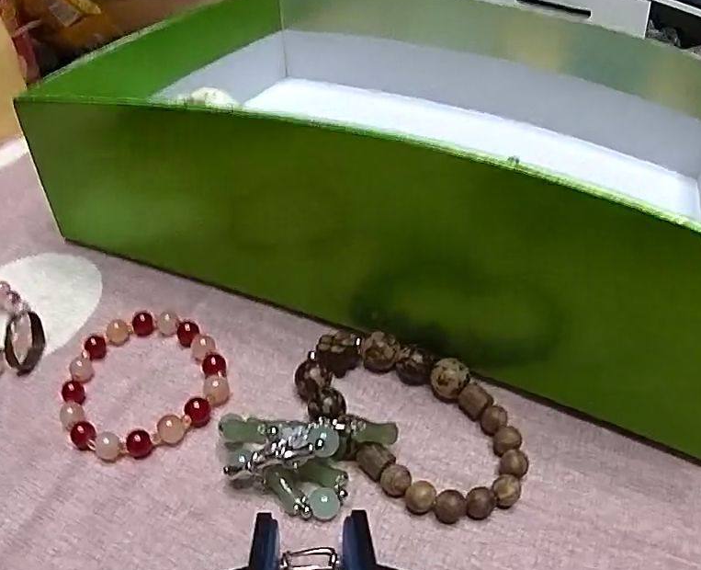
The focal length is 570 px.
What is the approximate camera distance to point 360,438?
0.472ft

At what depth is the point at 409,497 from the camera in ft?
0.449

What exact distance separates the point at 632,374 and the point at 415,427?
6.5 centimetres

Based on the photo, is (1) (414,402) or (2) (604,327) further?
(1) (414,402)

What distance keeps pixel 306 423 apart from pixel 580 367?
7.9 cm

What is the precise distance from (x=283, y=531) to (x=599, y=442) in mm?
97

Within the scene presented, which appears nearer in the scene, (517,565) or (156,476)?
(517,565)

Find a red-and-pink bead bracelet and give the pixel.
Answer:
(140, 385)

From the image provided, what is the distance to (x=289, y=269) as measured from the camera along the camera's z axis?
7.16 inches

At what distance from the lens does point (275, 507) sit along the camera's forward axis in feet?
0.459

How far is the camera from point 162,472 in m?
0.147

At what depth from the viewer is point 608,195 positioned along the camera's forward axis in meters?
0.118

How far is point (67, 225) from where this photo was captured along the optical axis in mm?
227

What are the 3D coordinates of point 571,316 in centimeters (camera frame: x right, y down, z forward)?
(5.8, 0.7, 14.1)

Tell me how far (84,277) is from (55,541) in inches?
4.64

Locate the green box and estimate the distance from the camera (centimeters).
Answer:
[413, 231], 15.0 centimeters

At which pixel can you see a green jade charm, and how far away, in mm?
(294,456), 137 mm

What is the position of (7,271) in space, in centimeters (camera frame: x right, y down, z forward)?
(-15.2, -1.2, 22.1)

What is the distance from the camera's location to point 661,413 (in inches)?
5.67

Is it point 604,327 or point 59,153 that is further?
point 59,153

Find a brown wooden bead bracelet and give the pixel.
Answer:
(413,425)
